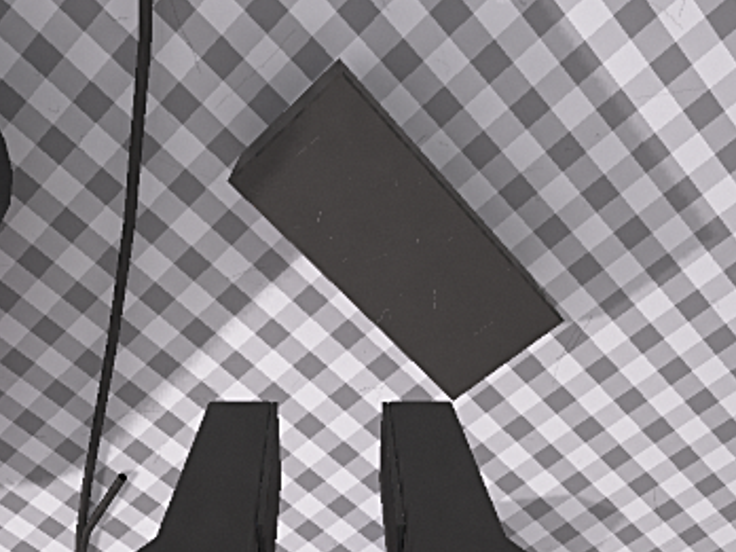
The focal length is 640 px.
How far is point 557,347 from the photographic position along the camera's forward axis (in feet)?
0.74

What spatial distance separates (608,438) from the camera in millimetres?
243

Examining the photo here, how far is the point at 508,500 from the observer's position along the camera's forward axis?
9.94 inches

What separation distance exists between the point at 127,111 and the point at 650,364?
193 mm

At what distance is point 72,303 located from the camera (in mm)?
206

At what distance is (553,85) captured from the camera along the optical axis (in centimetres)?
18.8

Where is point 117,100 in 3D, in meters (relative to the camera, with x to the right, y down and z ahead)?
(-0.073, -0.051, 0.181)

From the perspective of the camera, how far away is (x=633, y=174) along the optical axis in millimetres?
201

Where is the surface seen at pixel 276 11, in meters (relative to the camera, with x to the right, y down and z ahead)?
(-0.026, -0.073, 0.174)

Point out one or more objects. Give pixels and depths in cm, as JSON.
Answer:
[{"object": "box", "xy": [392, 233], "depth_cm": 16.9}]

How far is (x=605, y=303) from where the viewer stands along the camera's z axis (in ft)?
0.72

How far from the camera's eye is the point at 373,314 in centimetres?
17.9

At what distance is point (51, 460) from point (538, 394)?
18.1cm
